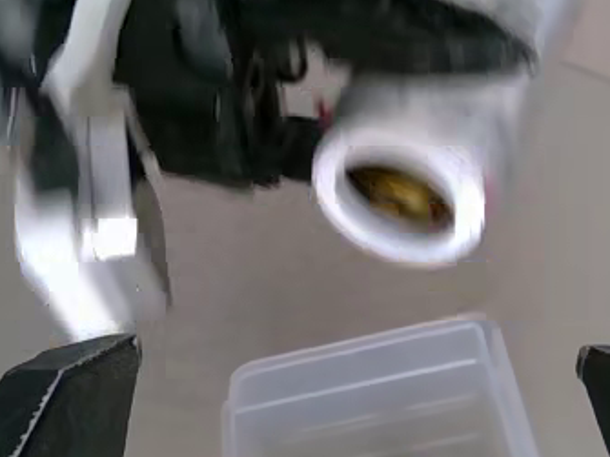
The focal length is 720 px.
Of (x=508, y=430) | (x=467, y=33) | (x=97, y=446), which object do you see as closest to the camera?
(x=97, y=446)

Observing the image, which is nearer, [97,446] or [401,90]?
[97,446]

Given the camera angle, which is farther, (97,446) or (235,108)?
(235,108)

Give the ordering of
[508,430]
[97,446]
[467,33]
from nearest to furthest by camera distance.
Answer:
[97,446] → [467,33] → [508,430]

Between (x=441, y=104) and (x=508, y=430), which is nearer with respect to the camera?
(x=441, y=104)

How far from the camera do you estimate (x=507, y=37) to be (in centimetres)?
17.1

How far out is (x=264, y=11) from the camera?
0.570 ft

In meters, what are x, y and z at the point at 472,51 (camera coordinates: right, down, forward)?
(0.038, -0.040, 0.168)

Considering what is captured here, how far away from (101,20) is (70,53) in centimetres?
1.2

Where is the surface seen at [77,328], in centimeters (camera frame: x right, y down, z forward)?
(-5.5, 2.4, 17.1)

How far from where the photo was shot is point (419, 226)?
179mm

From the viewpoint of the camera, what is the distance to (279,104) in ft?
0.67

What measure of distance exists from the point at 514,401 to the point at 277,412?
0.10 metres

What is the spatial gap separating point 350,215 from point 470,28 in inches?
2.04

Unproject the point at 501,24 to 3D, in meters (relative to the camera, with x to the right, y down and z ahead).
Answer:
(0.046, -0.048, 0.174)

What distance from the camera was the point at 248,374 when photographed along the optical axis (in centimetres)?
30.8

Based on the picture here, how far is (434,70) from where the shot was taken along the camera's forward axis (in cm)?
16.9

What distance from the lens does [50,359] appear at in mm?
83

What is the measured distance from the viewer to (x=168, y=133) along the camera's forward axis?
195 mm

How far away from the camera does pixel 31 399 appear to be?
2.81 inches

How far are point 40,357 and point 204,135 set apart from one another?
0.373ft

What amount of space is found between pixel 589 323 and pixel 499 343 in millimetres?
36

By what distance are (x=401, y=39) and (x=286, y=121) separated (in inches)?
2.04
